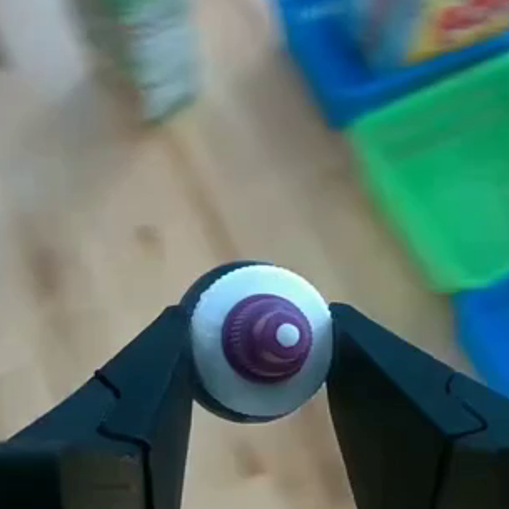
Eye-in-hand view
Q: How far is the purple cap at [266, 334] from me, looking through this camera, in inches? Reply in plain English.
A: The camera is separated from the purple cap at [266, 334] by 3.6 inches.
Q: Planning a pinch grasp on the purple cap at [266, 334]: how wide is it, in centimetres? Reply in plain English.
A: For the purple cap at [266, 334], the width is 1.5 centimetres.
